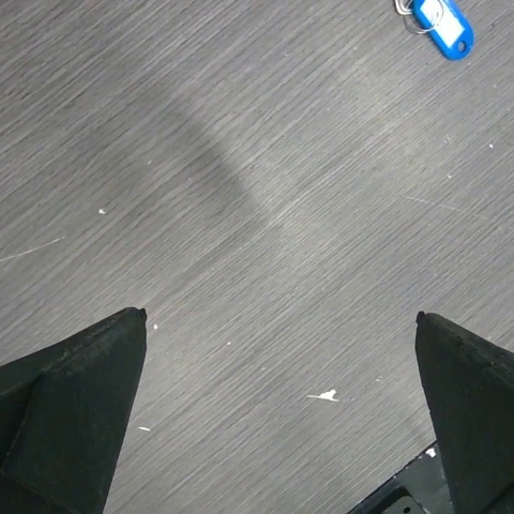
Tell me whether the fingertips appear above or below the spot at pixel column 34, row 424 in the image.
Above.
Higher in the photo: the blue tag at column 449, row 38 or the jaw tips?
The blue tag at column 449, row 38.
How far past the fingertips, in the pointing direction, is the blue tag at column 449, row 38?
7.3 in.
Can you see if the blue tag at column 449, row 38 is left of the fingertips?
No.
